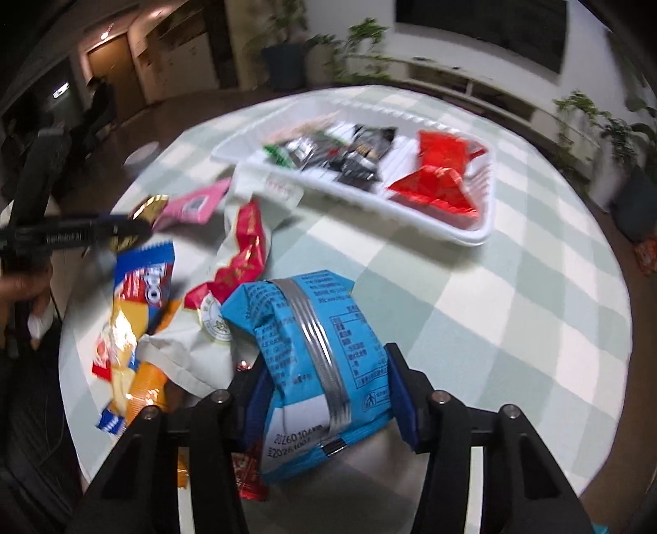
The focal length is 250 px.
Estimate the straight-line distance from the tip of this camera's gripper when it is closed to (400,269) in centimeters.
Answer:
7.7

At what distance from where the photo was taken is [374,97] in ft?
1.169

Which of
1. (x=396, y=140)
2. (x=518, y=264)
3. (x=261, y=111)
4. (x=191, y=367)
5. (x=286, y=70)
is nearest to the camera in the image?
(x=191, y=367)

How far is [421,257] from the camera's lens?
0.564ft

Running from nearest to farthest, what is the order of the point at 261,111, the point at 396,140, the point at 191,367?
the point at 191,367, the point at 396,140, the point at 261,111

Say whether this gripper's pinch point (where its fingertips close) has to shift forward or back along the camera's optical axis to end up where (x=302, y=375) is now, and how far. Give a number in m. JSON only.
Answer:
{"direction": "back", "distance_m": 0.044}

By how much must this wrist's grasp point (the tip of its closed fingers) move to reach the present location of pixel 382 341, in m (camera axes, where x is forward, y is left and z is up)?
(0.013, -0.029, 0.004)

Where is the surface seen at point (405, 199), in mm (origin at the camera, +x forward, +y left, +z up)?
(188, -61, 69)

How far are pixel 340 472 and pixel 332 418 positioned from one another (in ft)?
0.160

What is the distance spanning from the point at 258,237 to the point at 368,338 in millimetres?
86

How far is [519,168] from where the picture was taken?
0.818ft

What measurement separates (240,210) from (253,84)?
3.242 m

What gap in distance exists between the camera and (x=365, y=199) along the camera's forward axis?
16.3 cm

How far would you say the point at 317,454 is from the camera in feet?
0.278

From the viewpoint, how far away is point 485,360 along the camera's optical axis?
0.422 feet

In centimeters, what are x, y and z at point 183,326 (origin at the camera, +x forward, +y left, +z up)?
(10.8, 7.2, -2.1)

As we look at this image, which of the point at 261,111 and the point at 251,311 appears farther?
the point at 261,111

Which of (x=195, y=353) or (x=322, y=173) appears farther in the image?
(x=322, y=173)

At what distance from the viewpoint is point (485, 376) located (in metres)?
0.123

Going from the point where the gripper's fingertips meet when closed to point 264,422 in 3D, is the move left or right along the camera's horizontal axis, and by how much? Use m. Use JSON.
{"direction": "left", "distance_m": 0.025}

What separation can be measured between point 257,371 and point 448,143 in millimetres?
225

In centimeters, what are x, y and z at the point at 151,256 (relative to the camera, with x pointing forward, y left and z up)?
(14.1, 12.3, 2.0)

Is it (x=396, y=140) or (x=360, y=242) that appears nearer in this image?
(x=360, y=242)

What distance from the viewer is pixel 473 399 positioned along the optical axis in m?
0.116

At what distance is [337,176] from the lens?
0.198 m

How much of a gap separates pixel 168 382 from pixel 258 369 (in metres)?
0.060
